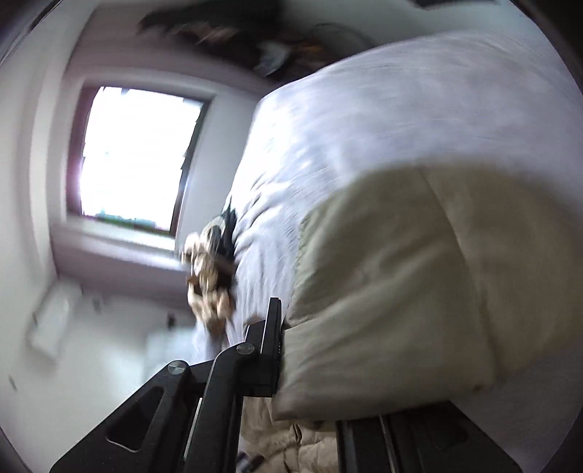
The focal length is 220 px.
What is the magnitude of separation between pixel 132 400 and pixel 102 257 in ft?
7.568

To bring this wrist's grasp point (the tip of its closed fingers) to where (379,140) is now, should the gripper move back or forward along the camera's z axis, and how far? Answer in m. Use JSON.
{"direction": "forward", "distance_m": 0.120}

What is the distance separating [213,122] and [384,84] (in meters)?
1.581

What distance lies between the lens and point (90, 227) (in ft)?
5.541

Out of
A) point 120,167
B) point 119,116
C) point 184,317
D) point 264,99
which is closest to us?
point 264,99

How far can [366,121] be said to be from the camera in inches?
10.72

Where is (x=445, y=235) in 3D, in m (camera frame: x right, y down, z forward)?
(0.065, -0.006, 0.075)

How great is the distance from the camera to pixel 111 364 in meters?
1.407

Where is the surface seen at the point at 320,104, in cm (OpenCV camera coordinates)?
(7.6, -30.8, 40.6)

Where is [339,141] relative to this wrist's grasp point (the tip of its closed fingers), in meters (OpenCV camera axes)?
(0.091, -0.219, 0.218)

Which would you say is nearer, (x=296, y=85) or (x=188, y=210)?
(x=296, y=85)

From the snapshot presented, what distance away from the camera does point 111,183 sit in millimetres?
1652

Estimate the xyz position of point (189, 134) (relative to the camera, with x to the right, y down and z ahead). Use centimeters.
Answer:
(-81.4, -97.9, 163.0)

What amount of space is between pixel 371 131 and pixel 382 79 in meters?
0.083

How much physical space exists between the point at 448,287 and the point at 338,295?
4.3cm

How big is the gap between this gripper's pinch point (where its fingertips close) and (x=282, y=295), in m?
0.356

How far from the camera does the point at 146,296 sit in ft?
6.727

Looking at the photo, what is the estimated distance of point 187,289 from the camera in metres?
2.119

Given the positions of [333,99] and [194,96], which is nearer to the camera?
[333,99]

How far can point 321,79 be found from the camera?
387 mm

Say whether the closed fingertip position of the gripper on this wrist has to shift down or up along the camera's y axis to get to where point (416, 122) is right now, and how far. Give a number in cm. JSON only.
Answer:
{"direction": "up", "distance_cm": 17.5}

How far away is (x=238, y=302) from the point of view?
793 mm

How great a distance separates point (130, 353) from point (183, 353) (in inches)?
24.90

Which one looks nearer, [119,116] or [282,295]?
[282,295]

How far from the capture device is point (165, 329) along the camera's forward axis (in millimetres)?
2030

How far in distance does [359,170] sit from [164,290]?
2.278 metres

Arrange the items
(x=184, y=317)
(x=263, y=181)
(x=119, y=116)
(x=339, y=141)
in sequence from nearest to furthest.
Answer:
(x=339, y=141)
(x=263, y=181)
(x=119, y=116)
(x=184, y=317)
